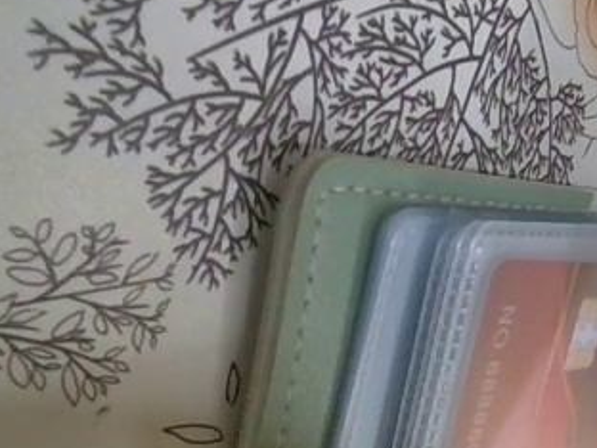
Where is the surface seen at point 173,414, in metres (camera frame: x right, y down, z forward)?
(-0.013, 0.020, 0.079)

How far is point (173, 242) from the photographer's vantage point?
0.075m

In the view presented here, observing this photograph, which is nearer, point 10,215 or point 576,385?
point 10,215

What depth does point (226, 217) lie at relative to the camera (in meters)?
0.078

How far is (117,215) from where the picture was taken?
71 mm

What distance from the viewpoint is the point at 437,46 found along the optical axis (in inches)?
3.59

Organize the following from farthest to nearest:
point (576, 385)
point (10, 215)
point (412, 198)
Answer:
point (576, 385) → point (412, 198) → point (10, 215)

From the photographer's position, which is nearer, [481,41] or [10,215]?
[10,215]

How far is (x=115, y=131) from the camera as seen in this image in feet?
0.226

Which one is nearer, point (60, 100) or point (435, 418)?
point (60, 100)

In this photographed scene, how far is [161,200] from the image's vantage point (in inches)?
2.88

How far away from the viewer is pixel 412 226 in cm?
8.6

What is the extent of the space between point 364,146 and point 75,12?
3.6 cm

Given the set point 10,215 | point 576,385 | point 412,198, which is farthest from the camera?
point 576,385

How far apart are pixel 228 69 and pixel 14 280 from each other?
0.028 metres

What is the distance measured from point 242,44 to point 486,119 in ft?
0.128

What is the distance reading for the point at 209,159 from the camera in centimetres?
7.5

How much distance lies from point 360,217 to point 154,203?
0.024 metres

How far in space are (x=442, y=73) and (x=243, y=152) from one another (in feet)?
0.097

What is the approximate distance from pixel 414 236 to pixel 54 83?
0.138ft

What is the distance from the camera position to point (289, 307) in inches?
3.18

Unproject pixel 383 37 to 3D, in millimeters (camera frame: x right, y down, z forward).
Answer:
(10, -21, 86)

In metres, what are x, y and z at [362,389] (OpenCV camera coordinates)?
(0.008, 0.020, 0.087)
